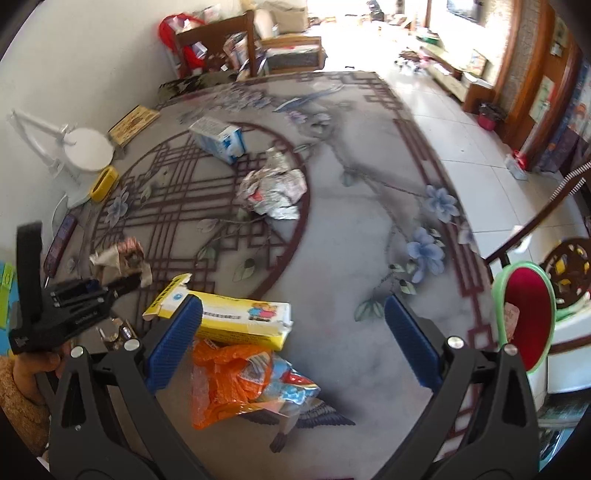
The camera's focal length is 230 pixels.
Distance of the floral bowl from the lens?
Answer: Not in frame.
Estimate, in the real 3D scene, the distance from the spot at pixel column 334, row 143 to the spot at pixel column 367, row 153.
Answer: 0.059 m.
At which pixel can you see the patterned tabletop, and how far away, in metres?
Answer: column 351, row 240, 0.269 m
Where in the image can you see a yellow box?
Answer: column 236, row 318
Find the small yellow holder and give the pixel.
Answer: column 104, row 183
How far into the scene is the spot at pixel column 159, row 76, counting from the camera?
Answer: 0.752 m.
